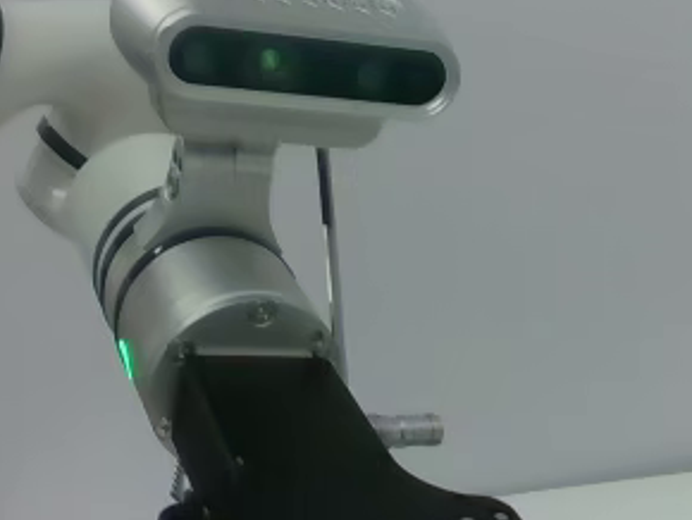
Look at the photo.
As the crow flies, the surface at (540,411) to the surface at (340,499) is 47.4 centimetres.
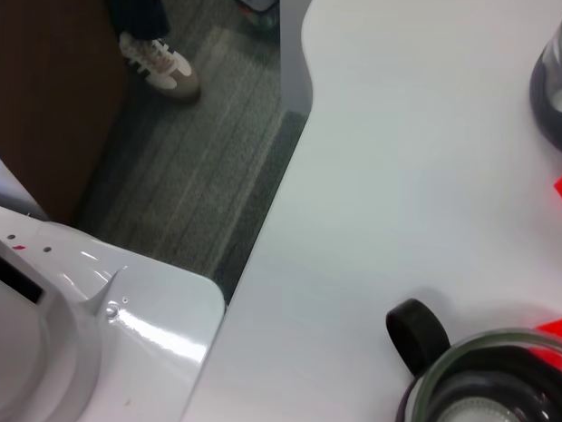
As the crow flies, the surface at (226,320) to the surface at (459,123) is 15.1 centimetres.
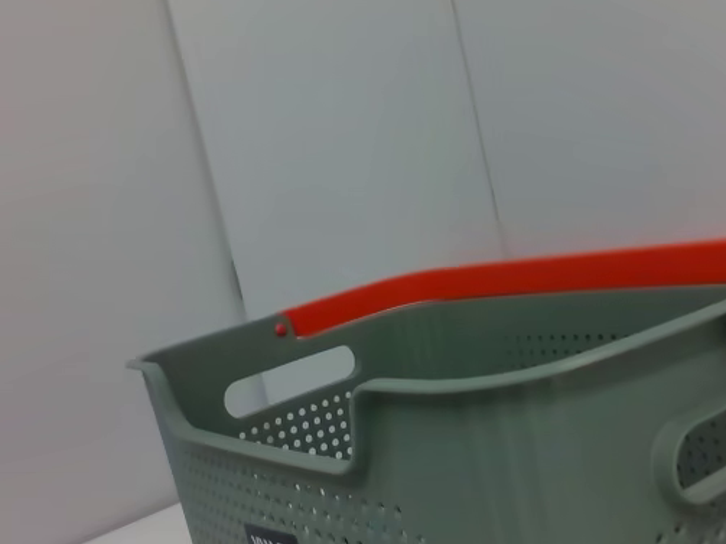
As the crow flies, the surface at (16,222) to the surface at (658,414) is 68.5 centimetres.
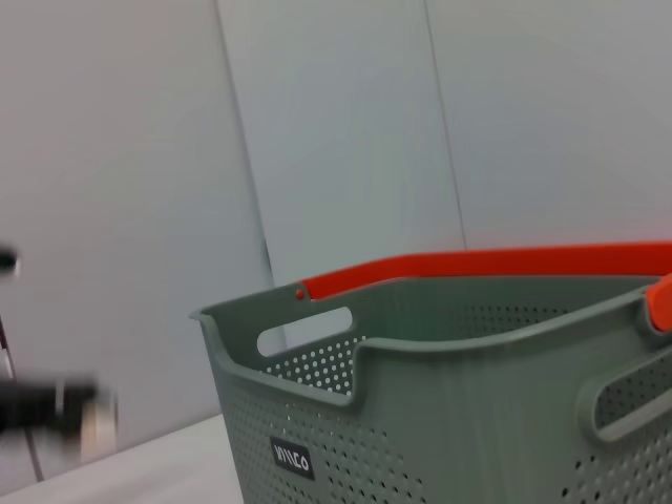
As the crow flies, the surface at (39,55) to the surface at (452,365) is 72.6 centimetres.
